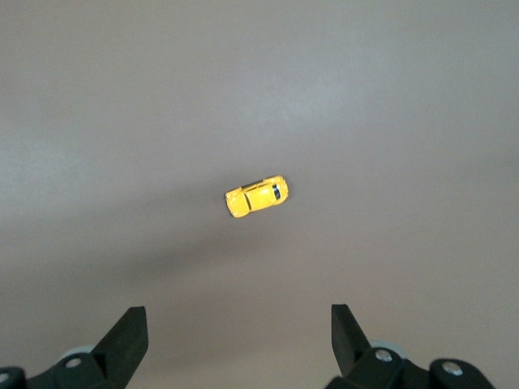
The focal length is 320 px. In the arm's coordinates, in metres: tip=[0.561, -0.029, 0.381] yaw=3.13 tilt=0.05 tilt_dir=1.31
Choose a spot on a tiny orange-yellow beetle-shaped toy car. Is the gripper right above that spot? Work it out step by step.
Tiny orange-yellow beetle-shaped toy car: at (256, 197)
Going straight down, the gripper lands at: (255, 194)
Error right in the picture: about 0.002 m
Error up in the picture: about -0.005 m
Picture right, in the arm's axes = (cos(yaw), sin(yaw)) = (cos(3.13), sin(3.13)) = (-1.000, 0.012)
Picture up, in the arm's axes = (-sin(yaw), cos(yaw)) = (-0.012, -1.000)
Move = error right * picture right + error up * picture up = 0.002 * (-1.000, 0.012) + (-0.005) * (-0.012, -1.000) = (-0.002, 0.005) m
Goal = tip + move = (0.561, -0.029) + (-0.002, 0.005) = (0.559, -0.024) m
Distance to move = sqrt((-0.002)^2 + 0.005^2) = 0.005 m
Lined up (within 0.02 m)? 0.005 < 0.02, so yes
